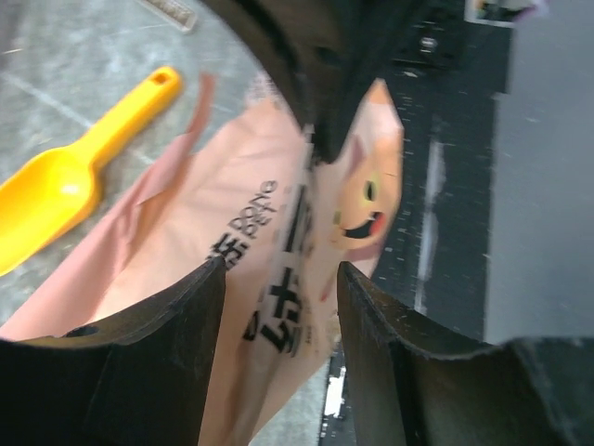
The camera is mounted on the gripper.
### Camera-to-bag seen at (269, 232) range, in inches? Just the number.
6.4

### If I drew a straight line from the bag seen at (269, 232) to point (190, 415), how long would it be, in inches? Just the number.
3.2

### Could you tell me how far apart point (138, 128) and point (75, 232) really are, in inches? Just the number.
4.3

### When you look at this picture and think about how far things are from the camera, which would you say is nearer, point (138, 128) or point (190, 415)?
point (190, 415)

